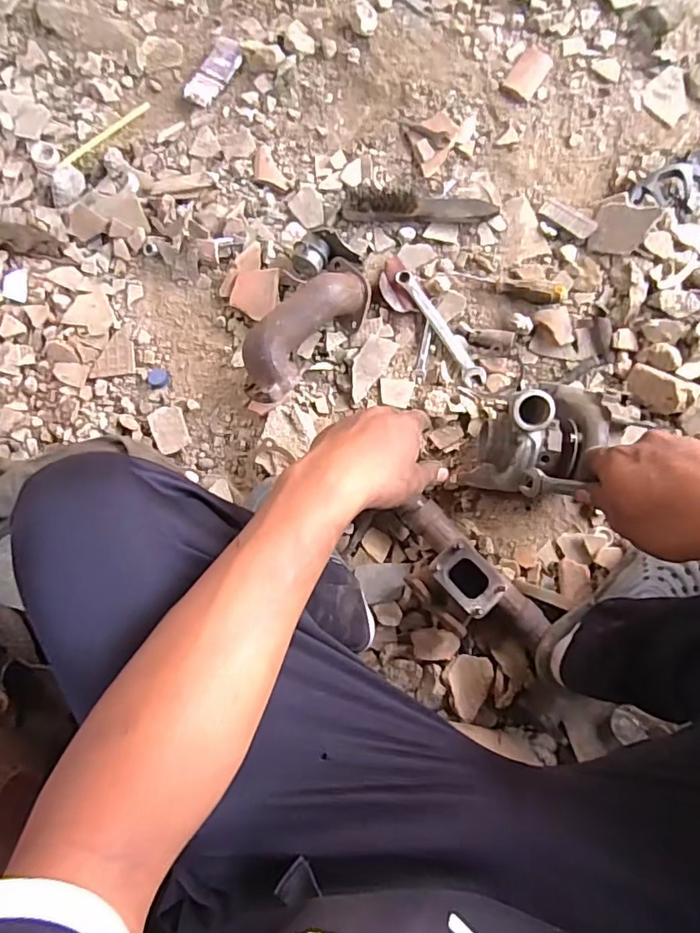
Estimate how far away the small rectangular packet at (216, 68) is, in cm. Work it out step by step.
Edges: (236, 41), (193, 104)
Actual size ≈ 13.1 cm
Size in the image = sqrt((236 - 193)^2 + (104 - 41)^2) = 76 px
Focal length ≈ 530 px
Distance from the camera = focal length * actual size / size in the image = 530 * 13.1 / 76 = 91.4 cm
